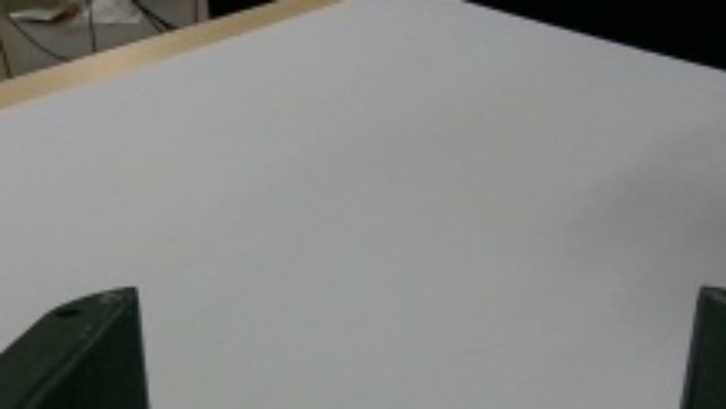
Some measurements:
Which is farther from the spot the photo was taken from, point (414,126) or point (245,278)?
point (414,126)

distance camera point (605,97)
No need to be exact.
501 mm

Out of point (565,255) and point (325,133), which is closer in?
point (565,255)

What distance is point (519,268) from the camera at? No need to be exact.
333 mm

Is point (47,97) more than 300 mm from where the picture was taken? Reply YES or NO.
YES

